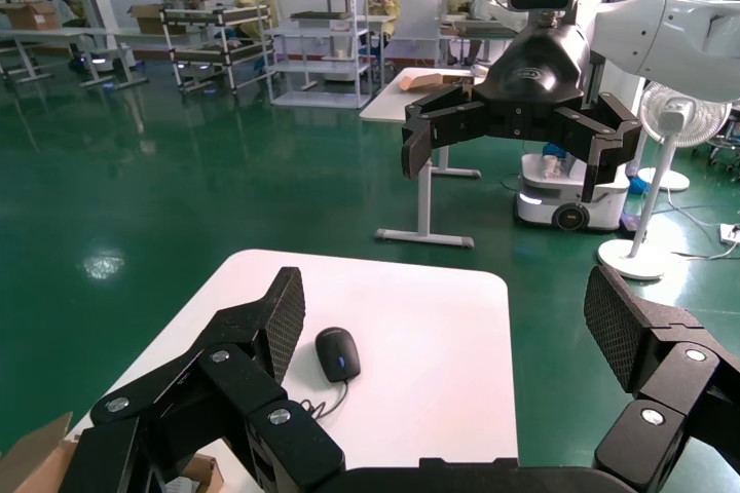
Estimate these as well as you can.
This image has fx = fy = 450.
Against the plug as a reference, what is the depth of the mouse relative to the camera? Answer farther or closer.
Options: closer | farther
closer
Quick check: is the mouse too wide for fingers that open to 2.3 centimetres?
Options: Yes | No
Yes
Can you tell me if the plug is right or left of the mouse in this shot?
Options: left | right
right
